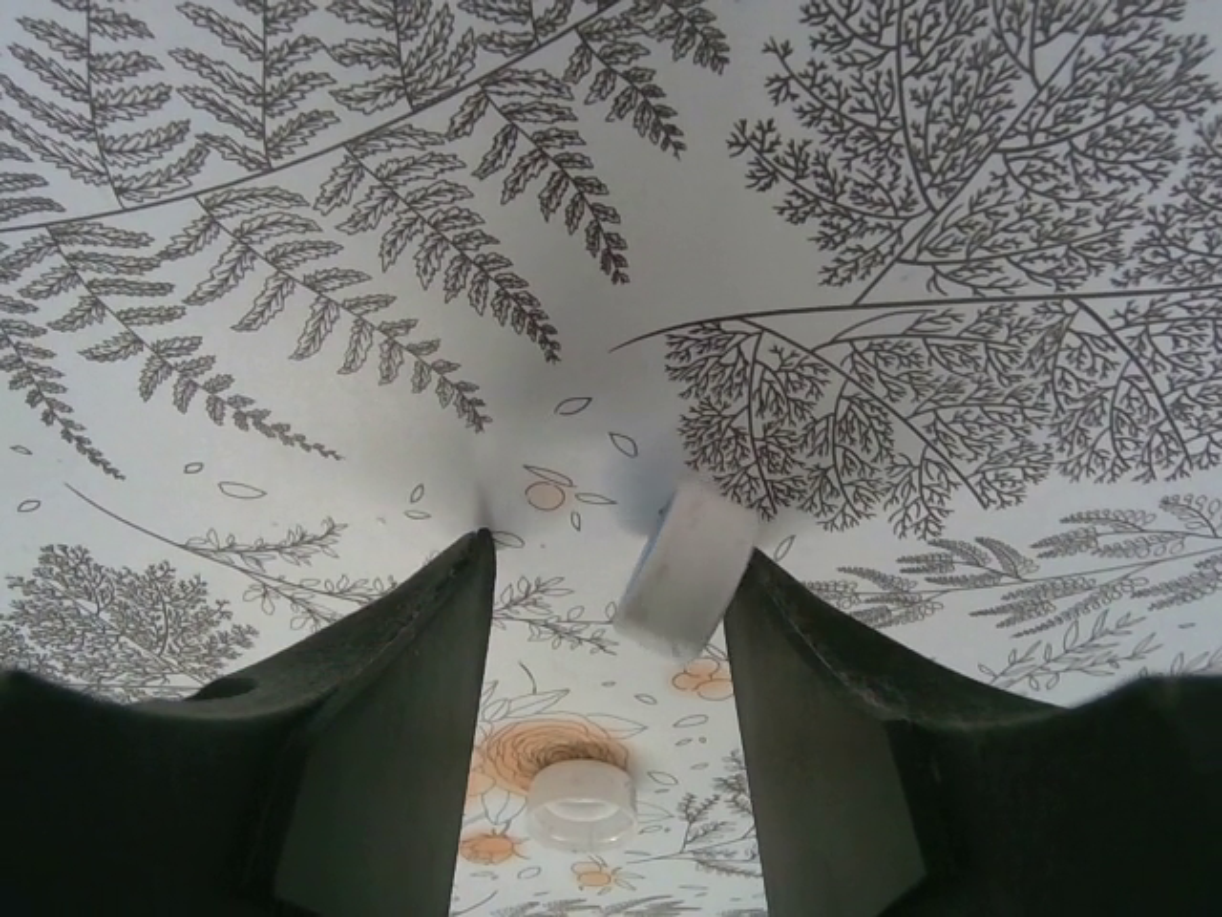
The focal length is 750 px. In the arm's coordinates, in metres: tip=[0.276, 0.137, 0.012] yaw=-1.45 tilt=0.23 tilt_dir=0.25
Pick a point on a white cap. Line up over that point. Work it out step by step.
White cap: pixel (684, 570)
Spot straight below the gripper: (606, 541)
Error right in the picture ≈ 0.015 m
Error up in the picture ≈ 0.005 m (measured in the arm's xy plane; from this camera angle, the point appears below the landing spot)
Picture right, in the arm's axes = (cos(yaw), sin(yaw)) = (cos(-1.45), sin(-1.45)) = (0.121, -0.993)
Picture up, in the arm's axes = (-sin(yaw), cos(yaw)) = (0.993, 0.121)
Move = error right * picture right + error up * picture up = 0.015 * (0.121, -0.993) + 0.005 * (0.993, 0.121) = (0.007, -0.014) m
New position = tip + move = (0.276, 0.137) + (0.007, -0.014) = (0.283, 0.123) m
Distance to move = sqrt(0.007^2 + (-0.014)^2) = 0.016 m
Lined up before moving (within 0.02 m)? 0.016 < 0.02, so yes
